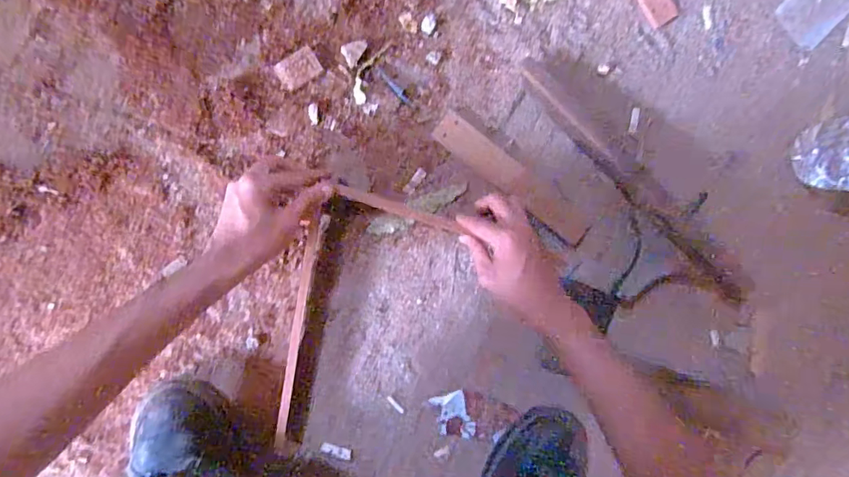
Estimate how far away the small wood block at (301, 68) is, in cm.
53.0
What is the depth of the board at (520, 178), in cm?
57.0
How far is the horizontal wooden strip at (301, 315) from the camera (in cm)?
51.8
